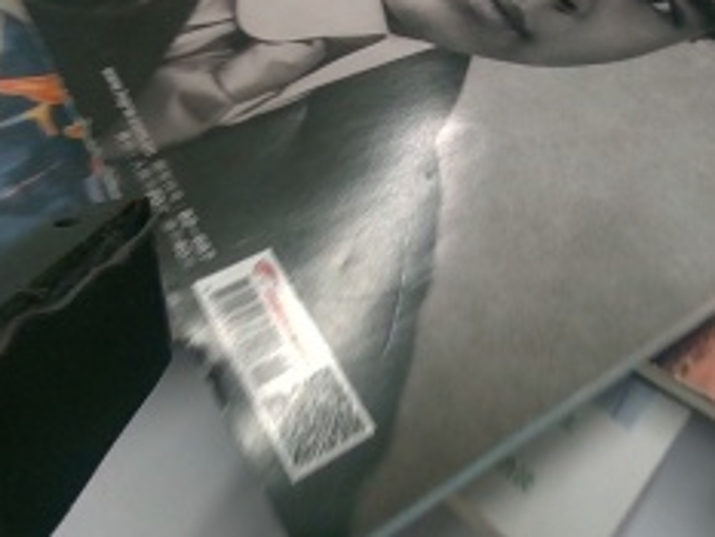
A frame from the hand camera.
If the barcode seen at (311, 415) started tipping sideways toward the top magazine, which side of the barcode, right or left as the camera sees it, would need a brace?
Right
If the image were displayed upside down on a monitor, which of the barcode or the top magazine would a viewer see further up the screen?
The barcode
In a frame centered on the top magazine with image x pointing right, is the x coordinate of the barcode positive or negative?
Negative
